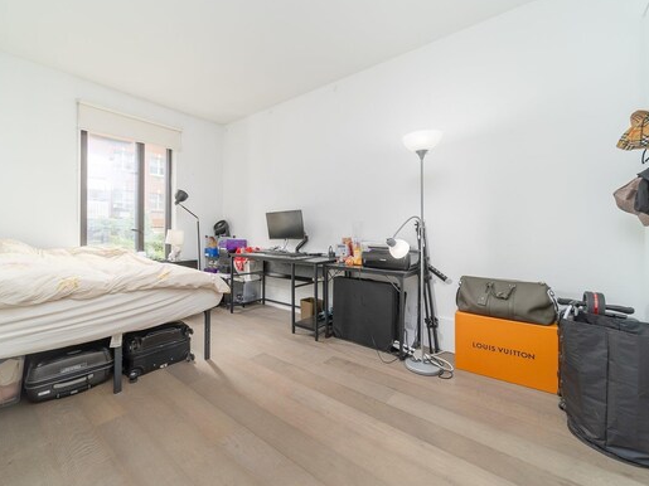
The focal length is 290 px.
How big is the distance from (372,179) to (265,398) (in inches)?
88.5

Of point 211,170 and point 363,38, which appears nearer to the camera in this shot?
point 363,38

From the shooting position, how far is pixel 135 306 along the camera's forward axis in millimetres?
1769

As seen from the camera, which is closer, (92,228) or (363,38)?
(363,38)

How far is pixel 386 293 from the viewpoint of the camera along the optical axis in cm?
260

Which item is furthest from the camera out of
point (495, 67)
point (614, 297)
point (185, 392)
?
point (495, 67)

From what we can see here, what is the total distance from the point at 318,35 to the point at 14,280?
276 centimetres

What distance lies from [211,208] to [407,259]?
10.4 feet

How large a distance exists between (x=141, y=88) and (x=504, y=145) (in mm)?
3797

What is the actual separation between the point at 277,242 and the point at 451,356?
2387 millimetres

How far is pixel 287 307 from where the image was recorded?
12.5ft

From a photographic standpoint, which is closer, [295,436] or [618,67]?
[295,436]

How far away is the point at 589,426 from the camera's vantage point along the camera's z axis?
1.56 m

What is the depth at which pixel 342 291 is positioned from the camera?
286 centimetres

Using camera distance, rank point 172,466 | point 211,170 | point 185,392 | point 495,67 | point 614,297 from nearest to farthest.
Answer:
point 172,466 < point 185,392 < point 614,297 < point 495,67 < point 211,170

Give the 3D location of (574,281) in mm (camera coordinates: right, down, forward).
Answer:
(1694, 264, 2234)

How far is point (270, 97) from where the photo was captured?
3.68 m

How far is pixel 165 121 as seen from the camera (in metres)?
3.79

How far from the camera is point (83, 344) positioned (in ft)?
6.04

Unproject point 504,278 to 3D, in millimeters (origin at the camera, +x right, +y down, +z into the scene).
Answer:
(1370, 278, 2452)

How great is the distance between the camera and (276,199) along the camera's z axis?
395 centimetres

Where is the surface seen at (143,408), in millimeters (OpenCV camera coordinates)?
(-1054, 954, 1600)

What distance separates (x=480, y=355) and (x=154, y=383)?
89.3 inches
